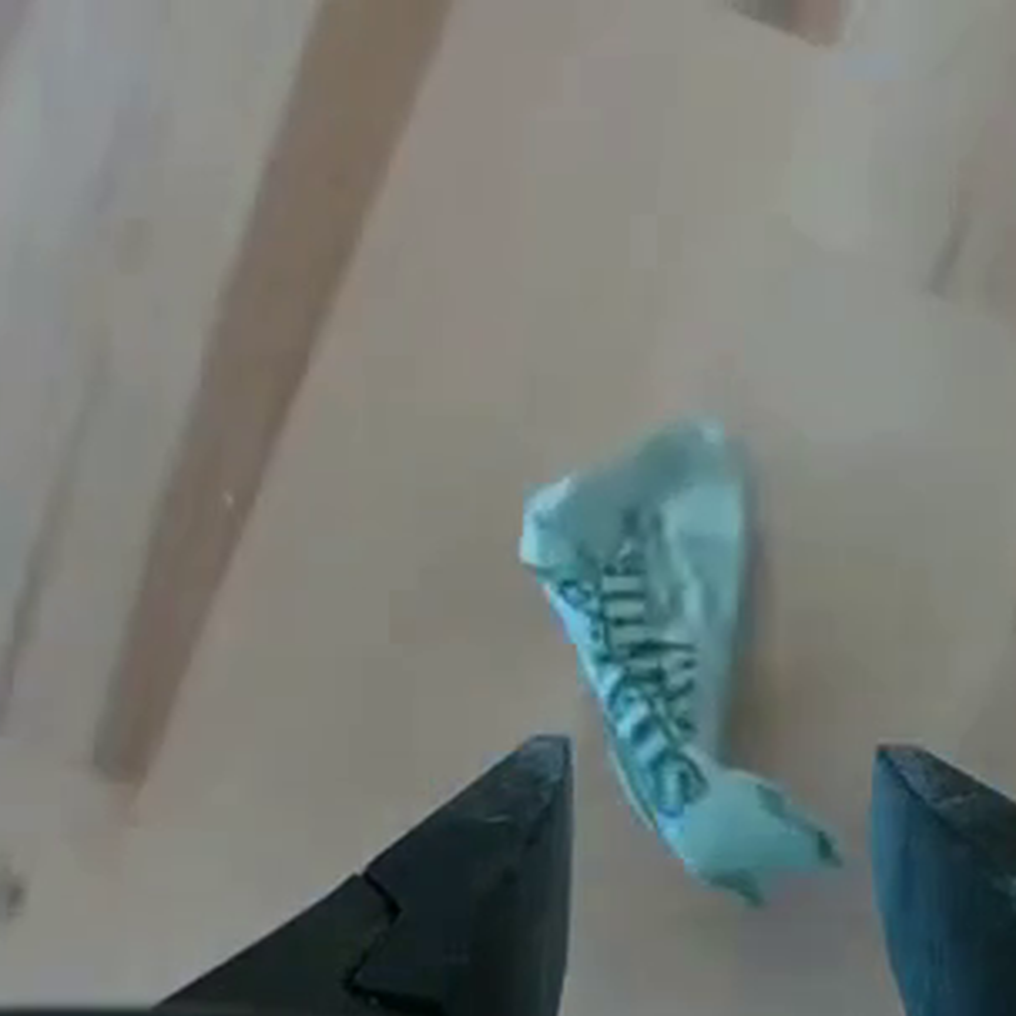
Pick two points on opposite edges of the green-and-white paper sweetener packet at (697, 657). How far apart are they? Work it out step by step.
Physical size: about 5.0 cm
Endpoints: (611, 463), (792, 871)
Apparent size = sqrt((792 - 611)^2 + (871 - 463)^2) = 446 px
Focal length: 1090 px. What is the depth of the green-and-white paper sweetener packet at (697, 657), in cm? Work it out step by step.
Depth = focal length * physical size / apparent size = 1090 * 5.0 / 446 = 12.2 cm
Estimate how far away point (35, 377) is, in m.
0.123
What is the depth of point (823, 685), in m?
0.131
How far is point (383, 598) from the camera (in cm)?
12.7
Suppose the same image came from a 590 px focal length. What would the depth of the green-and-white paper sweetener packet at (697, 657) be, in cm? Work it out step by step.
Depth = focal length * physical size / apparent size = 590 * 5.0 / 446 = 6.6 cm
